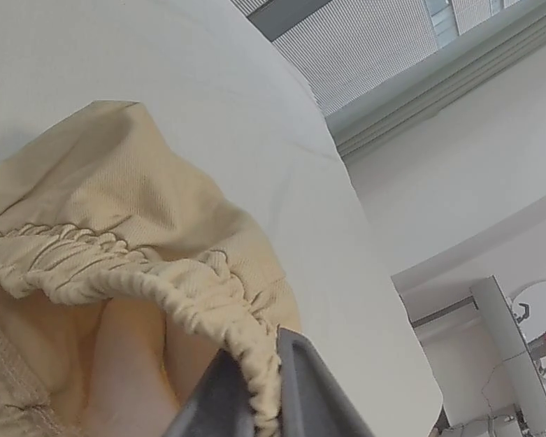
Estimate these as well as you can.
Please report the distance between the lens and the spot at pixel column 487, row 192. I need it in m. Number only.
1.869
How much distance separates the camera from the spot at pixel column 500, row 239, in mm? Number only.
2197
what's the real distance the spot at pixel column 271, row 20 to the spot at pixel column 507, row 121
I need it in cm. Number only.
148.3
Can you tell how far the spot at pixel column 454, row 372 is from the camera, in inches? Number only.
94.7
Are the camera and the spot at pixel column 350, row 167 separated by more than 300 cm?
No
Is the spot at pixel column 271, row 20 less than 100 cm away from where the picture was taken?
No
